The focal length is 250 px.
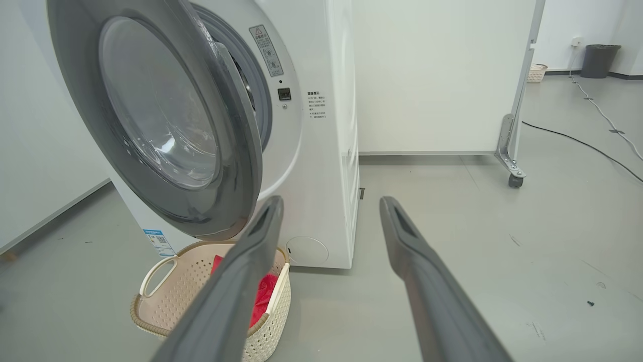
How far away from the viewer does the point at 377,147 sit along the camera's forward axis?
3.537ft

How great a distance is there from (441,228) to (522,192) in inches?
15.12

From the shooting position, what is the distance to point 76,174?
1.041 m

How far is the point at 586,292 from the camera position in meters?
0.533

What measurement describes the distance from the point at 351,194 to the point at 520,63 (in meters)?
0.752

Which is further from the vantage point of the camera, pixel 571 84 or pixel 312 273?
pixel 571 84

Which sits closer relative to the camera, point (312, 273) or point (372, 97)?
point (312, 273)

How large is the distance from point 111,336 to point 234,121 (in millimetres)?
653

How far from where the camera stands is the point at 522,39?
0.767 m

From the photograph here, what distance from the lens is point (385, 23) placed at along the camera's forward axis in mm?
816

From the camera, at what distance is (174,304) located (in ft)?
1.794

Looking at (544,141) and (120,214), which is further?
(544,141)

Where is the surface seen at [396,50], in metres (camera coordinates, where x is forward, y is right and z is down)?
(0.855, 0.264, -0.510)

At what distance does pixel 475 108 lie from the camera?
3.011ft

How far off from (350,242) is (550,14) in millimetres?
3082

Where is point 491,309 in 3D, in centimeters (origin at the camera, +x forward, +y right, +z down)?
(53.6, 38.2, 25.2)

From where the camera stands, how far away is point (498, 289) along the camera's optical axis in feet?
1.888
